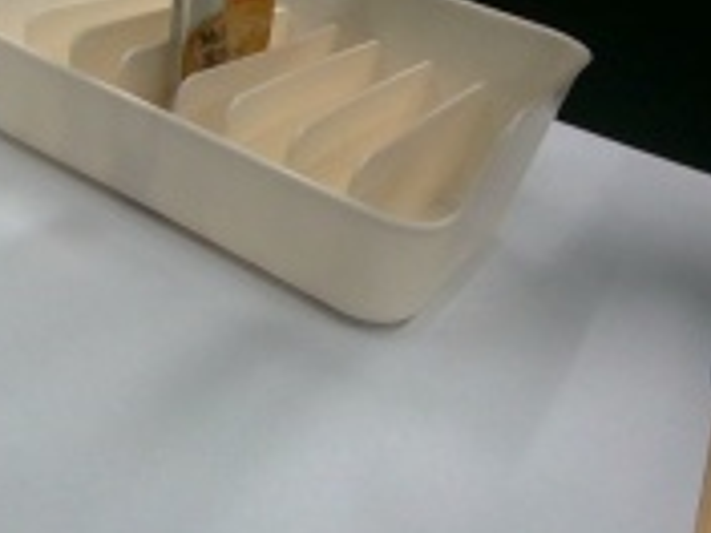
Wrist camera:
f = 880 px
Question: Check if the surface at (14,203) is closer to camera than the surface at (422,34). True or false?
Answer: True.

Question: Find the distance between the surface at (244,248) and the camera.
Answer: 32.7 cm or so.

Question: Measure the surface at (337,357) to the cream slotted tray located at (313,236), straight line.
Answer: Around 4.2 cm.

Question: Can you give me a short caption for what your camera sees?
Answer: A cream divided tray holding a thin brown-and-orange item sits on a white surface.

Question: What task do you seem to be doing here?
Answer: Placing or removing items in a slotted holder

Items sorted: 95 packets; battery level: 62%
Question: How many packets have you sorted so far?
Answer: I have sorted 95 packets so far.

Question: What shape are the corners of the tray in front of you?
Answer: Rounded

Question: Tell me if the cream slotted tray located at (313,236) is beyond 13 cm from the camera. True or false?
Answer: True.

